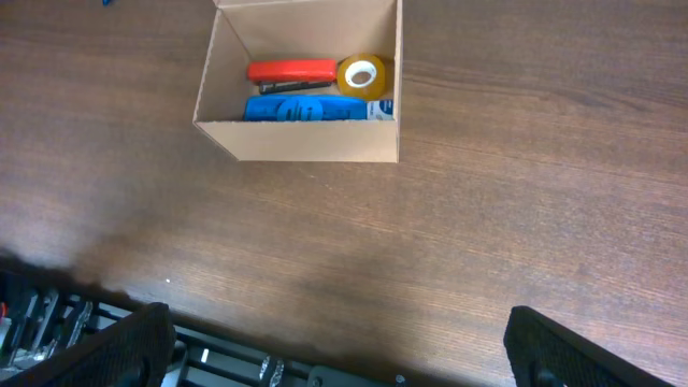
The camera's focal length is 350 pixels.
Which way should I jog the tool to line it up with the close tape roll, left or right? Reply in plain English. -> That's right.
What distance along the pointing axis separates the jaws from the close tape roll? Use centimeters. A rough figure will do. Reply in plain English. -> Close to 37 cm.
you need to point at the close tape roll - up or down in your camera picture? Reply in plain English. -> Camera frame says up.
